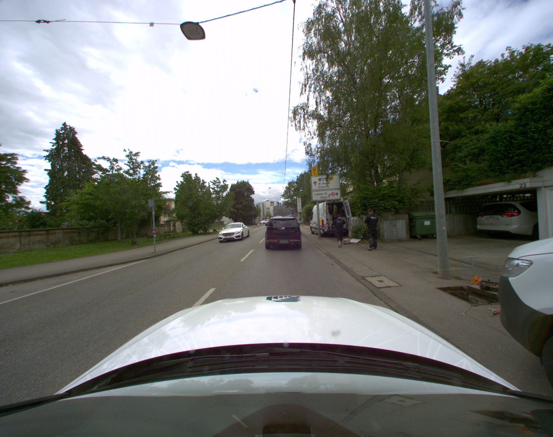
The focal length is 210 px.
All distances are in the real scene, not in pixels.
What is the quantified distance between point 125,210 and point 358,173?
1469cm

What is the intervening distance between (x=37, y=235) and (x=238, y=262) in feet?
50.6

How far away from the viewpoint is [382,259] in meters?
6.97

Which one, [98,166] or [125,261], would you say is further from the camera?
[98,166]

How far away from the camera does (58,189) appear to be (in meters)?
34.8

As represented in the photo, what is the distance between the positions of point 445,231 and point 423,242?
6.15m

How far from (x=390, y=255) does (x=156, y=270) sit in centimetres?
826

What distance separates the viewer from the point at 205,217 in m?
24.5

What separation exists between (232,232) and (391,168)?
11.6 metres

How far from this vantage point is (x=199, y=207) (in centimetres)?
2371

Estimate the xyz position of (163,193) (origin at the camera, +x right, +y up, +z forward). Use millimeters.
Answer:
(-12789, 2563, 22686)

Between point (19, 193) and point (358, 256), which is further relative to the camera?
point (19, 193)

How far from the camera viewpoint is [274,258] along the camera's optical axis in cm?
804

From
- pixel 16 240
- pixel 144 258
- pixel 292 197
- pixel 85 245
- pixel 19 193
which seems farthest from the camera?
pixel 292 197

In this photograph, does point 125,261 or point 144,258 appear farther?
point 144,258

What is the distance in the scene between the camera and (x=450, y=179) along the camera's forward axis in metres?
11.4

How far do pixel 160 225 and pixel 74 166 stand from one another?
22.9 meters

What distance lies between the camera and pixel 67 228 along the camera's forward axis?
15.4 meters

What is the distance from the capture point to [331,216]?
15514 mm

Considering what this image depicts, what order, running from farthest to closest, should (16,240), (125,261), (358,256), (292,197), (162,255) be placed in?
(292,197) → (16,240) → (162,255) → (125,261) → (358,256)

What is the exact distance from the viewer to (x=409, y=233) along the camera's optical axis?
11151 mm

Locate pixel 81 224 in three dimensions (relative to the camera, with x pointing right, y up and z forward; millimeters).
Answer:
(-17789, -661, 18468)

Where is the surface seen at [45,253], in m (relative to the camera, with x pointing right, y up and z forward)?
(-13.30, -2.00, 11.69)
